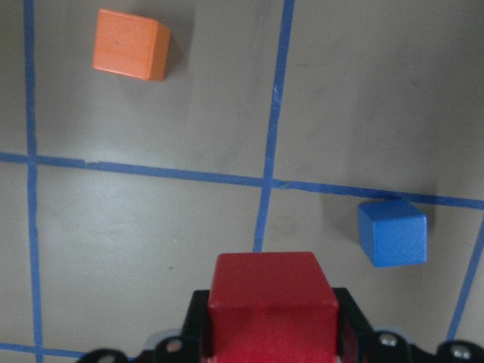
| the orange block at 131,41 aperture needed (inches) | 2.3 |
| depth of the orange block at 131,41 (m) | 0.285 |
